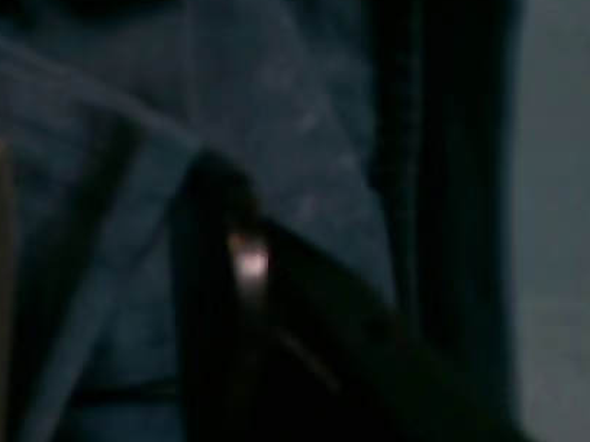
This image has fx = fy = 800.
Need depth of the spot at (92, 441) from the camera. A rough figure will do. Depth: 14 centimeters.
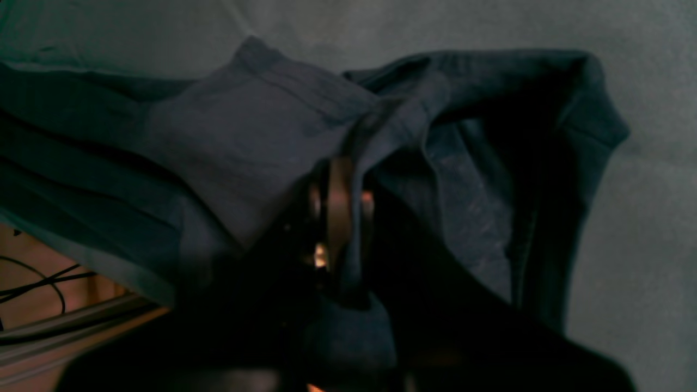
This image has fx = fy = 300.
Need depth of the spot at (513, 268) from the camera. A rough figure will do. Depth: 14 centimeters.
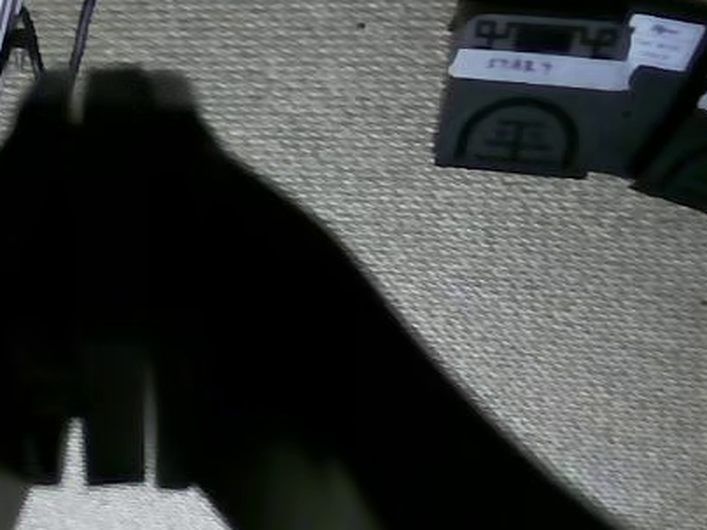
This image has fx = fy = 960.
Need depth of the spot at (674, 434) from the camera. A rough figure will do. Depth: 88 centimeters.
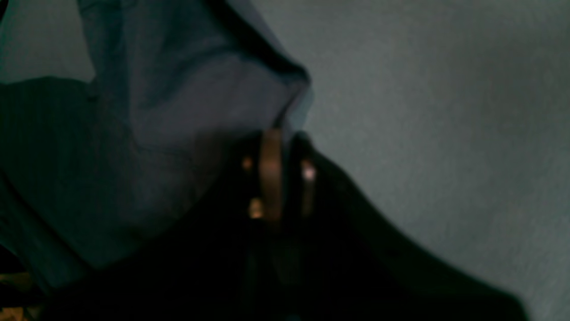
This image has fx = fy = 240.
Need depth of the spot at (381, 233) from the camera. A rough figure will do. Depth: 6 centimeters.
